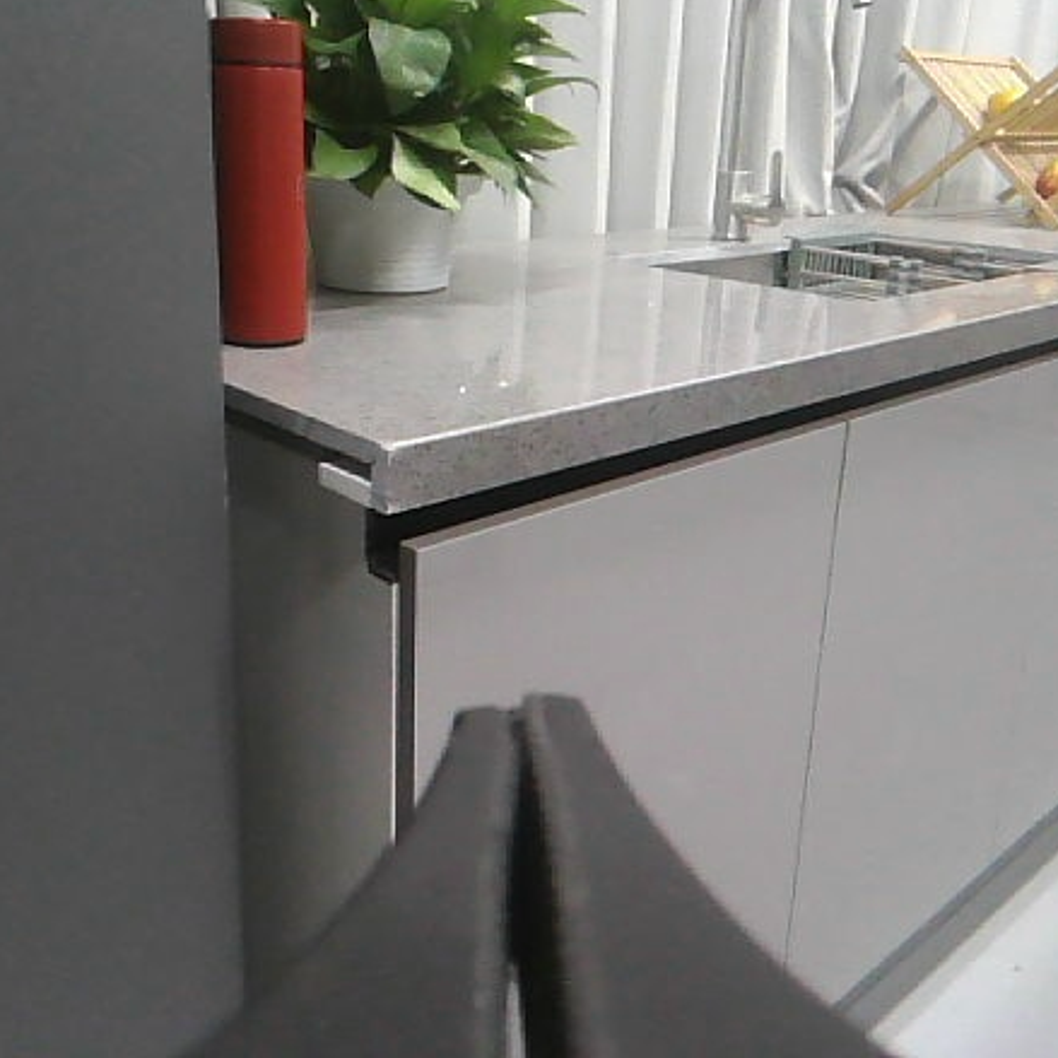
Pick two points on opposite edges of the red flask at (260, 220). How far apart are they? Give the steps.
True size ≈ 23.6 cm
Edge pixels: (256, 19), (263, 342)
Apparent size = √((263 − 256)² + (342 − 19)²) = 323 px
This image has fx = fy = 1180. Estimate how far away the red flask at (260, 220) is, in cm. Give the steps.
Distance from the camera = focal length × true size / apparent size = 1180 × 23.6 / 323 = 86.2 cm
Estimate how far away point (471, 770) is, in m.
0.098
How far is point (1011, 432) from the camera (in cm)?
127.2
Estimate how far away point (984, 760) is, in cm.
147.3
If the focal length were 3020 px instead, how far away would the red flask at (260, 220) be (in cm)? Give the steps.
Distance from the camera = focal length × true size / apparent size = 3020 × 23.6 / 323 = 220.7 cm
